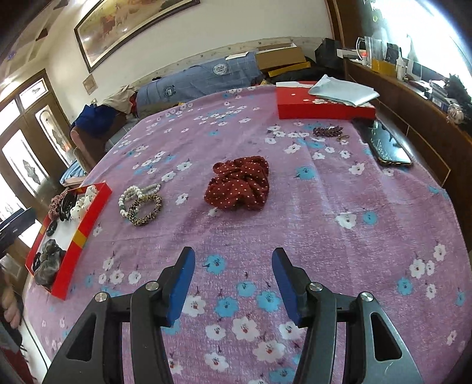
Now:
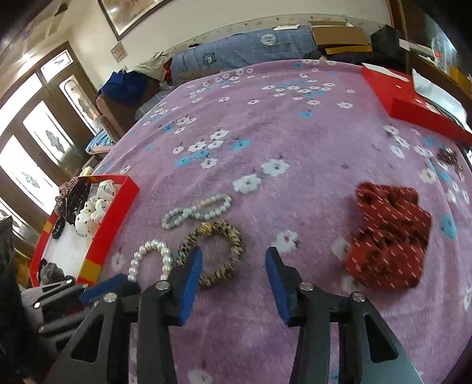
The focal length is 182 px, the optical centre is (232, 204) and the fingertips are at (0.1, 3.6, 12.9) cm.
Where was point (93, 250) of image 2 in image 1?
[82, 226]
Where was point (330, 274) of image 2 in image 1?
[201, 208]
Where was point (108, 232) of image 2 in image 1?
[92, 216]
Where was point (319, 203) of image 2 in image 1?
[201, 178]
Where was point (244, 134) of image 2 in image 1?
[173, 152]
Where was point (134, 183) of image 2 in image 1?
[108, 187]
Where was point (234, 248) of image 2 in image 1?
[156, 205]
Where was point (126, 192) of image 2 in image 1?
[104, 191]
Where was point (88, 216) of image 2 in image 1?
[79, 208]
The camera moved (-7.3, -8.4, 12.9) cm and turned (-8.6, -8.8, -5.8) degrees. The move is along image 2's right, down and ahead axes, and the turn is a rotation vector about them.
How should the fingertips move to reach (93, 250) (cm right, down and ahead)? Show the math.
Same point in image 1: (82, 226)
Lens distortion: too large to triangulate
Depth ≈ 16.5 cm
Right of the camera ≈ -16.8 cm
Down from the camera ≈ 5.5 cm
Offset = (right, down, depth) - fingertips = (-16.8, 5.5, 16.5) - (0.1, 3.6, 12.9) = (-16.9, 1.9, 3.6) cm
If I closed now, would that point be between the fingertips? no
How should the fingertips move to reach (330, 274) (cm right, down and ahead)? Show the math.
Same point in image 1: (201, 208)
Lens distortion: too large to triangulate
Depth ≈ 11.1 cm
Right of the camera ≈ 7.1 cm
Down from the camera ≈ 5.1 cm
Offset = (right, down, depth) - fingertips = (7.1, 5.1, 11.1) - (0.1, 3.6, 12.9) = (7.0, 1.5, -1.8) cm
If I closed now, would that point be between the fingertips? no
